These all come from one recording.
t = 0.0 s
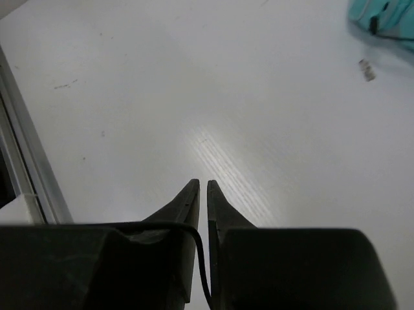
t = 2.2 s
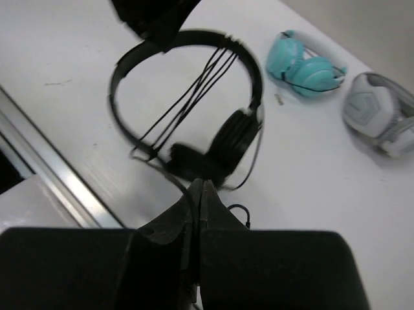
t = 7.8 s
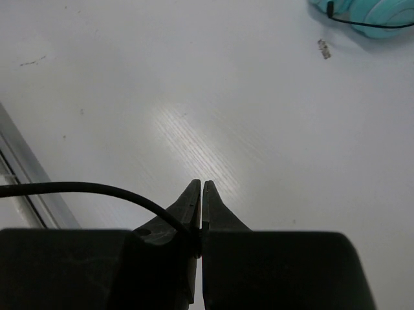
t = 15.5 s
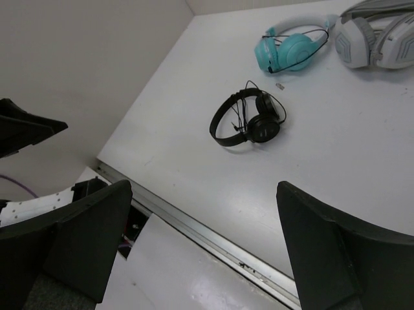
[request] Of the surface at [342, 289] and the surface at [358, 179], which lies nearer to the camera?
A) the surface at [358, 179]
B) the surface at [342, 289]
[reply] B) the surface at [342, 289]
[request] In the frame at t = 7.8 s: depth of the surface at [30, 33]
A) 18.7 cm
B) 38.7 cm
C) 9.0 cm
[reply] B) 38.7 cm
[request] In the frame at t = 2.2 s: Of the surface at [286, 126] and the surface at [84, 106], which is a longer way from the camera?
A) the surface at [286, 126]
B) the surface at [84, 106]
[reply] A) the surface at [286, 126]
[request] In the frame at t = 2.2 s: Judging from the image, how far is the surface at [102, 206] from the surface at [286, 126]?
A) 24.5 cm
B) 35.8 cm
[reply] B) 35.8 cm
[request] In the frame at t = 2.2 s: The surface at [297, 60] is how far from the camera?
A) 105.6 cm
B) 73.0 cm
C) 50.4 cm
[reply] C) 50.4 cm
